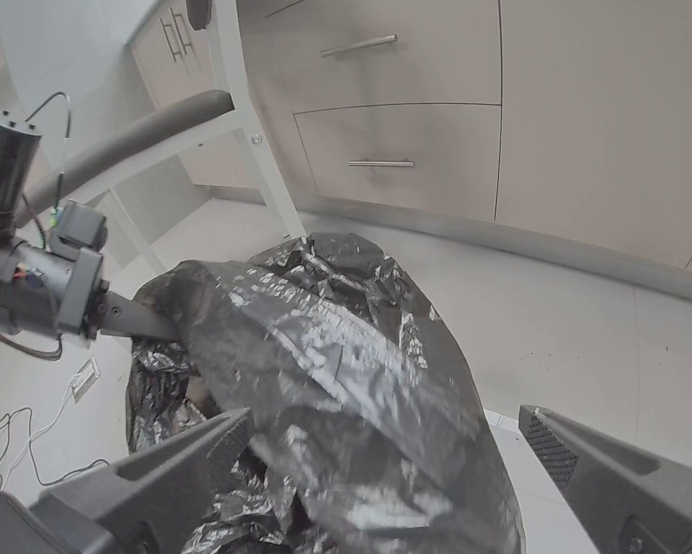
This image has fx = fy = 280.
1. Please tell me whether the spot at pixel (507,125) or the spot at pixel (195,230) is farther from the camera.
The spot at pixel (195,230) sits farther back.
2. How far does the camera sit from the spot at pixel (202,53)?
The depth is 0.595 m.
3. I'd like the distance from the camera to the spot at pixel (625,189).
Depth: 0.285 m.
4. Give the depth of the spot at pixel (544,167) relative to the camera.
0.355 m from the camera.
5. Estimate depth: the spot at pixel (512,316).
The camera is 0.455 m from the spot at pixel (512,316).
